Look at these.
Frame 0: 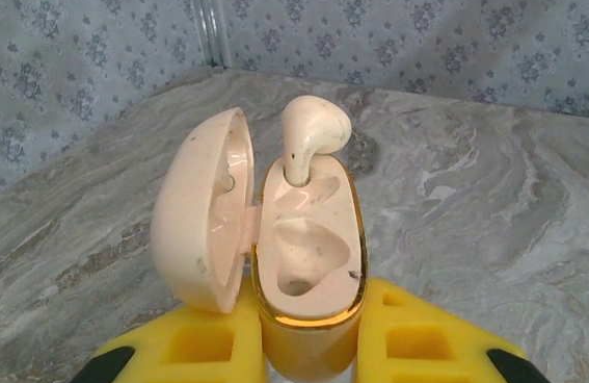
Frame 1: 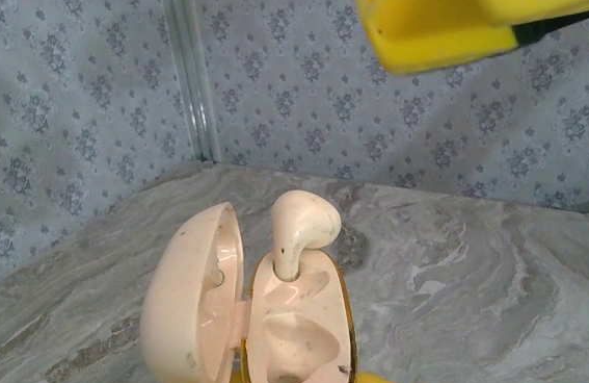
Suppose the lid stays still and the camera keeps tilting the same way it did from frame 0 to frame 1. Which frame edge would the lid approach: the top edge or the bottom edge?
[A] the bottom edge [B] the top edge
A

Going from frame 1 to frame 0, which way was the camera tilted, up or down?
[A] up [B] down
B

